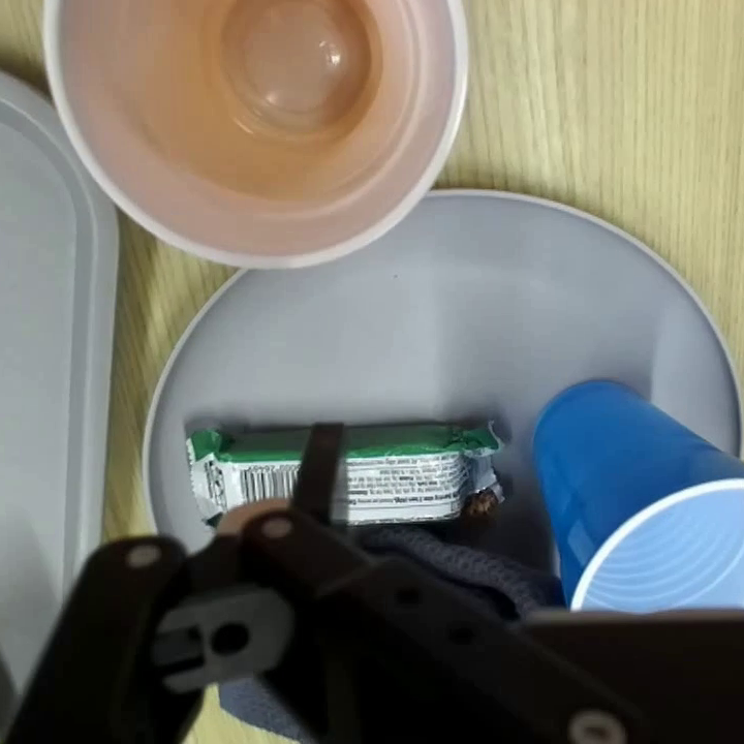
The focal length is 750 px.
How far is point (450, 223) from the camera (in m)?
0.298
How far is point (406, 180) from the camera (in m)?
0.188
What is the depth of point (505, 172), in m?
0.298
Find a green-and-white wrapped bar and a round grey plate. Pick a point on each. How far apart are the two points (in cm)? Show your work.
Green-and-white wrapped bar: pixel (403, 481), depth: about 31.7 cm
Round grey plate: pixel (463, 311), depth: about 31.8 cm
Difference across the image: about 7.6 cm
Depth difference = 31.8 - 31.7 = 0.1 cm
Distance = sqrt(difference across the image^2 + depth difference^2) = sqrt(7.6^2 + 0.1^2) = 7.6 cm
